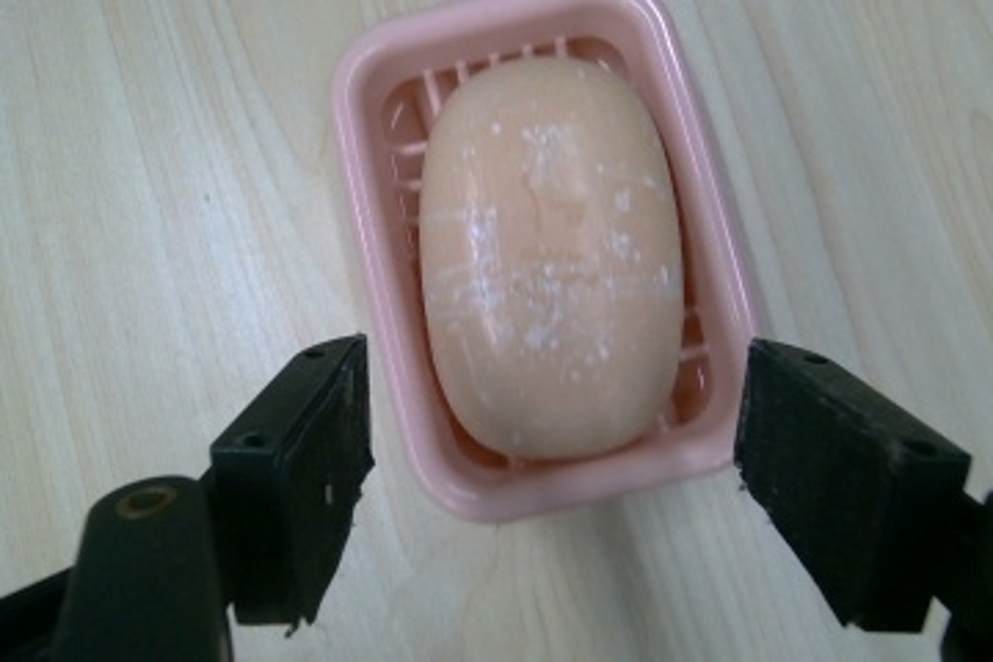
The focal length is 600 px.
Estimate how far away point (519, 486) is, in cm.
13.4
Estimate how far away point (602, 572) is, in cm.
16.3
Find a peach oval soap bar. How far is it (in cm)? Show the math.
Position in the image: (550, 268)
Edge pixels: (551, 59), (551, 456)
Apparent size = 456 − 59 = 397 px
Real size ≈ 8.9 cm
Depth = focal length × real size / apparent size = 600 × 8.9 / 397 = 13.5 cm
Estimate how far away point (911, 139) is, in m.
0.171
